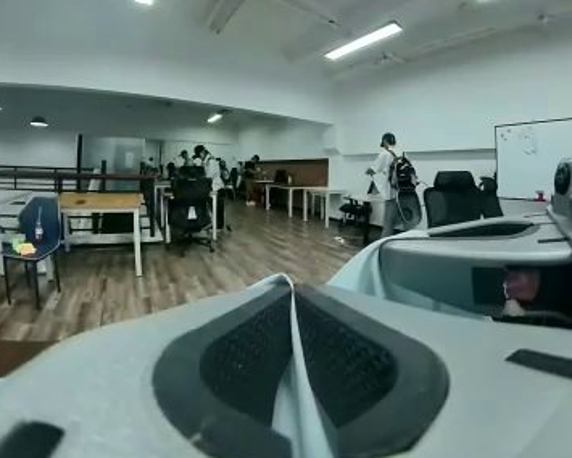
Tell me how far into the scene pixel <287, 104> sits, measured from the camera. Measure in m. about 4.045 metres
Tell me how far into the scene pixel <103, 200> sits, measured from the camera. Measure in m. about 2.270 metres
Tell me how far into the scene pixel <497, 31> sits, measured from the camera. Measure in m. about 1.998 metres
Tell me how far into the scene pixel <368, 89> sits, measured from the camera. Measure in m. about 3.952 metres
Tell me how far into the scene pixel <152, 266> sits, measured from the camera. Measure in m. about 2.632 metres
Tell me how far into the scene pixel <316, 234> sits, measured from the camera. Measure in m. about 4.364 metres
